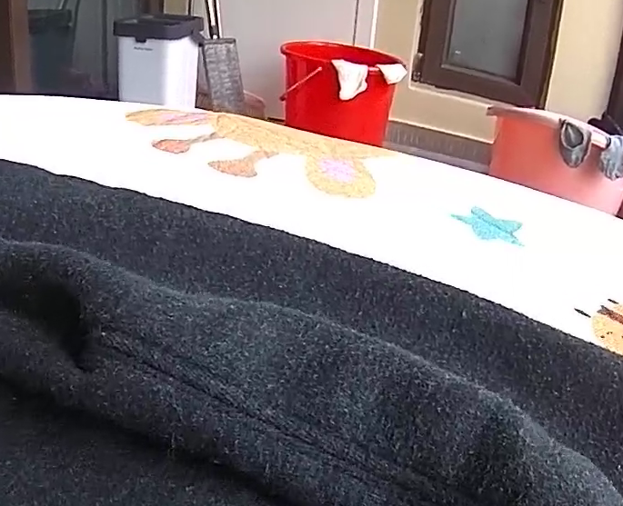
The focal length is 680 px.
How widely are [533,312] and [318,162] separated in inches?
6.62

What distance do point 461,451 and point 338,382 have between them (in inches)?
1.31

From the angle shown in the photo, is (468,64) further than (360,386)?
Yes

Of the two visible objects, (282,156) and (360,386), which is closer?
(360,386)

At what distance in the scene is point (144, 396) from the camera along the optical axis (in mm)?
150

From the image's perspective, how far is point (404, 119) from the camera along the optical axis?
218.9cm

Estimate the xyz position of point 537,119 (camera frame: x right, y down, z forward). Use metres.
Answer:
(0.517, -0.308, 1.458)

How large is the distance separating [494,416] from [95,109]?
0.380 metres

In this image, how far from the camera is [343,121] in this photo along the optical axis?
5.865ft

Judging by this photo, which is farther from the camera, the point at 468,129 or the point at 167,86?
the point at 468,129

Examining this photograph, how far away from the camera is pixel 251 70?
216.5cm

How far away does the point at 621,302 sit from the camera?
29.7 cm

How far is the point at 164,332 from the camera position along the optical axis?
6.37 inches

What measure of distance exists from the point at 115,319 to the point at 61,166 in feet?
0.698

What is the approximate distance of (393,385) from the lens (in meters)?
0.155

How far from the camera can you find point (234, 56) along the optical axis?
195.1 centimetres

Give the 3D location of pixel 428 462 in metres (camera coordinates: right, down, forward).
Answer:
(0.026, 0.044, 0.141)

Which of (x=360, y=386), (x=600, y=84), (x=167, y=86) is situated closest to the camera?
(x=360, y=386)

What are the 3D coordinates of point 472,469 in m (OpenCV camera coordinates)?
(0.036, 0.044, 0.138)

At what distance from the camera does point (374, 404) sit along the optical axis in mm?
152

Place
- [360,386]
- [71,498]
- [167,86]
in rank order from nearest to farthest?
1. [71,498]
2. [360,386]
3. [167,86]

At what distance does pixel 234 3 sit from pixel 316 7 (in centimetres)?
26.4

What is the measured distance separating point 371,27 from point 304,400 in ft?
6.927
